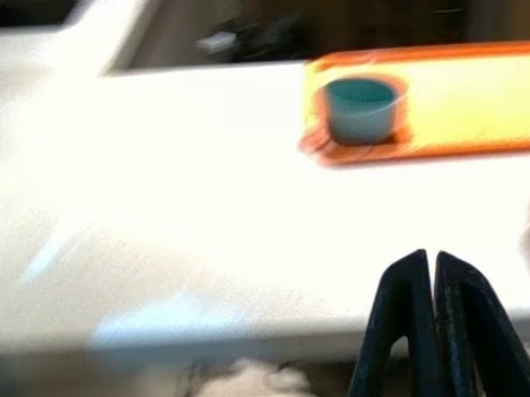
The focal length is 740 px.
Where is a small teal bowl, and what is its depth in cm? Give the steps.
Pixel: (364, 96)
Edge pixels: (327, 111), (397, 111)
Size in the image = 397 - 327 = 70 px
Physical size ~ 8.5 cm
Depth = focal length * physical size / size in the image = 740 * 8.5 / 70 = 89.9 cm
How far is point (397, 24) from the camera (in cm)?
287.7
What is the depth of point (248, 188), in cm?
85.9
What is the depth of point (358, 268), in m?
0.737
